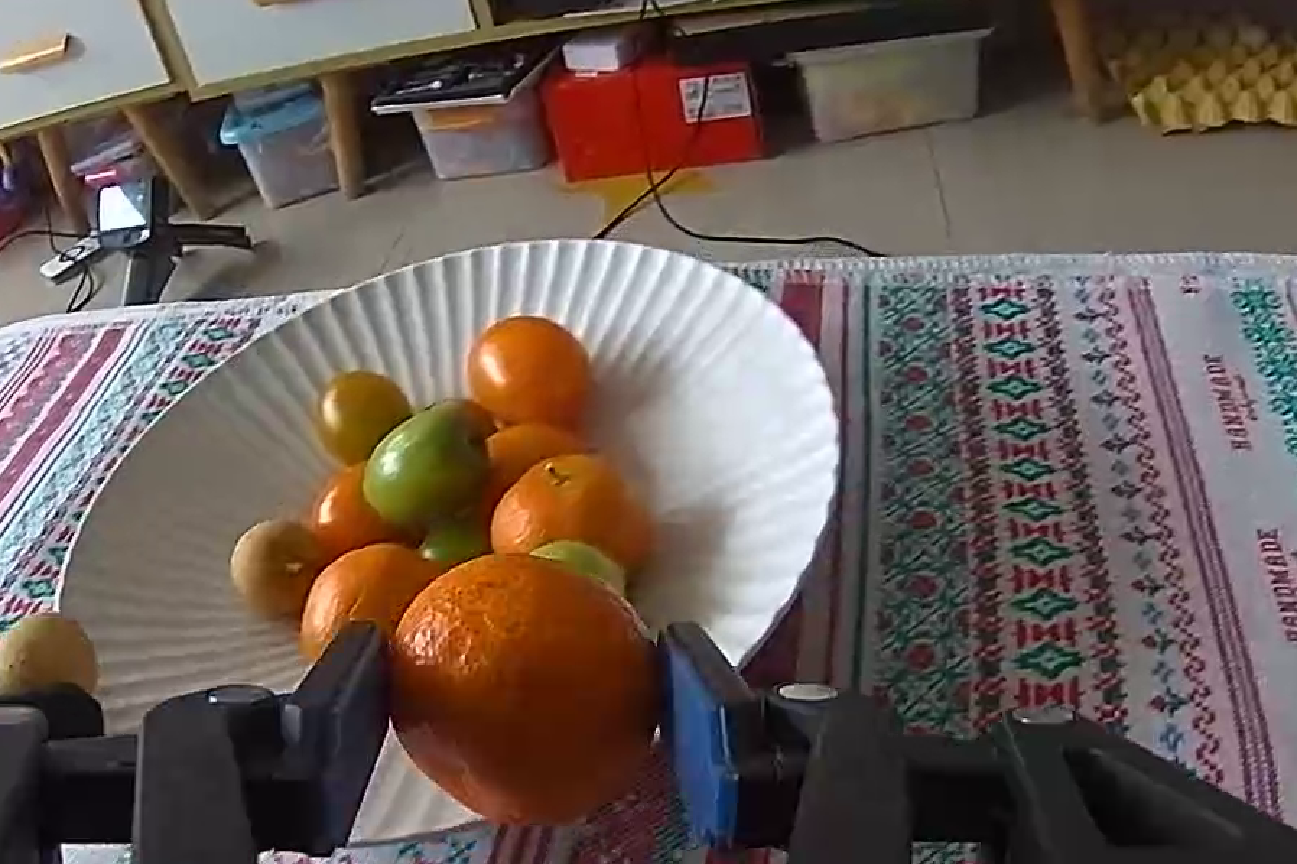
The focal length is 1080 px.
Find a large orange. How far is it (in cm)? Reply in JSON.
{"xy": [519, 684], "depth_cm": 12.1}
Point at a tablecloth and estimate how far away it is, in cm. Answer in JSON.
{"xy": [1248, 515], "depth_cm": 23.7}
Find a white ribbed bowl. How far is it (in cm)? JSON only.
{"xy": [718, 340], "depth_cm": 28.8}
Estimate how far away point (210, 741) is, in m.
0.085
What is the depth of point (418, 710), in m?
0.125
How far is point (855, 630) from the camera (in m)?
0.249
